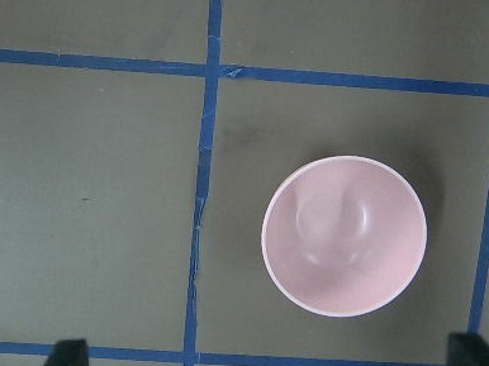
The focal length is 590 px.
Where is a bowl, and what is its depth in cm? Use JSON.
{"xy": [346, 219], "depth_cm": 47.4}
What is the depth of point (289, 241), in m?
0.47
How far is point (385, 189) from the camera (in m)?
0.44
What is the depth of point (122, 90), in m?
0.46
